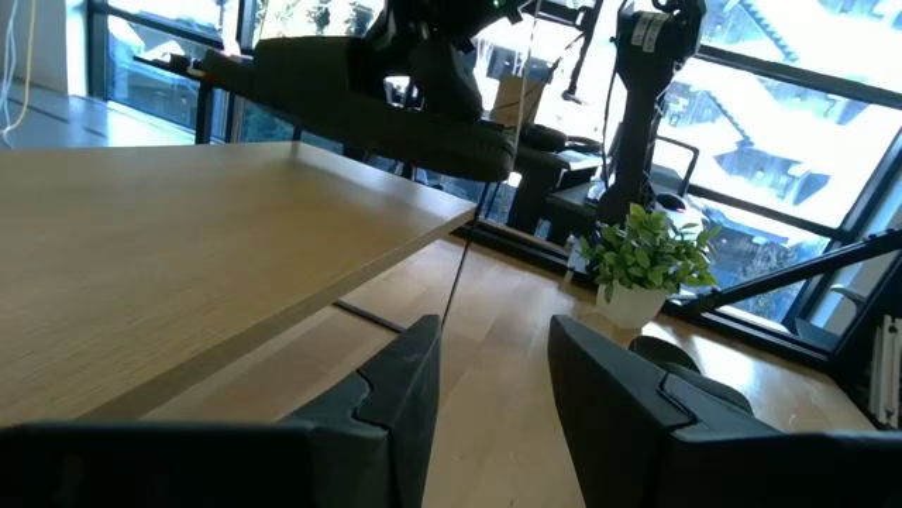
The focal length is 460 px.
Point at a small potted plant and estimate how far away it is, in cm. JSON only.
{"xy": [646, 256], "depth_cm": 57.4}
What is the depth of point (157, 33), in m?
3.394
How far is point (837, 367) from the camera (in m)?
0.677
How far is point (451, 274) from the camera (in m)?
0.648
